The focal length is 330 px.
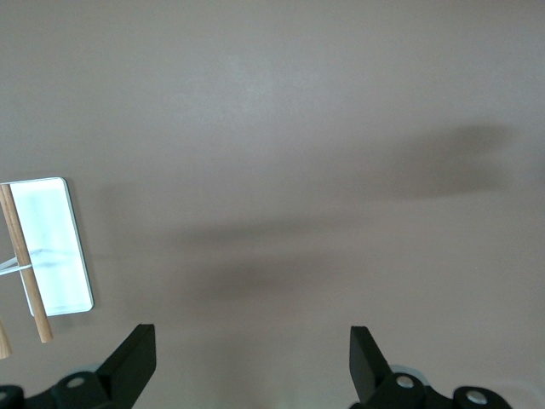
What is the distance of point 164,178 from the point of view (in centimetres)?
55.3

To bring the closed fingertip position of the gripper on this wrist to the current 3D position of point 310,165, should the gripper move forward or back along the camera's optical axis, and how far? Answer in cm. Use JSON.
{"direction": "forward", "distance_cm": 39.9}

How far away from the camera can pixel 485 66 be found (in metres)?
0.548

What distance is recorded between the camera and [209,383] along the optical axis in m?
0.630

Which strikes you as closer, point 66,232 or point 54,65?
point 54,65

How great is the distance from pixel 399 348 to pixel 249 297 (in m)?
0.312

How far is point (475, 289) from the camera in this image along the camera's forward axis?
0.624 m

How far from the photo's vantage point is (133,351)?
0.127 m

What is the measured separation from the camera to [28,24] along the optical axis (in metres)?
0.500

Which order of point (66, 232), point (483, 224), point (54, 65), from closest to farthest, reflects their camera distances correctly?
point (54, 65) → point (66, 232) → point (483, 224)

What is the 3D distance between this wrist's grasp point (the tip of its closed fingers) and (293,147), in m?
0.427

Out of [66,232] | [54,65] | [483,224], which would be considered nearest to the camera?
[54,65]

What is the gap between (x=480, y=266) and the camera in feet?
2.020

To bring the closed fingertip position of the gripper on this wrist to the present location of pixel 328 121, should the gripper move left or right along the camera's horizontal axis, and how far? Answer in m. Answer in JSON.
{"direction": "right", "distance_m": 0.099}

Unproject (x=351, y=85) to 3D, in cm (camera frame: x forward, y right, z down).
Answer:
(54.2, 12.6, -20.2)

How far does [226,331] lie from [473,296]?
474 mm

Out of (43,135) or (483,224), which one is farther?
(483,224)

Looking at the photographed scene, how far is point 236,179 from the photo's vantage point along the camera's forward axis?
560 mm

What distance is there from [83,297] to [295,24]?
1.924 ft

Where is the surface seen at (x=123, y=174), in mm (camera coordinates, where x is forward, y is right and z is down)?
(548, -254, -57)

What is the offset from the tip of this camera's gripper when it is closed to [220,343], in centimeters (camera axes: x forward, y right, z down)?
(45.1, -9.1, 19.1)

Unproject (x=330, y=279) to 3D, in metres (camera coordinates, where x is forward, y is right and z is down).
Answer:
(0.604, 0.102, 0.131)

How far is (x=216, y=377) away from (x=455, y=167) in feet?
1.920

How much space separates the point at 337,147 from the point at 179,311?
40.5cm

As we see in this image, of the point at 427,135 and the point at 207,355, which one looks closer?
the point at 427,135

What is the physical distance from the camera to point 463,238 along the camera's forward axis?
1.979 feet

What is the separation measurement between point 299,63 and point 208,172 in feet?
0.761
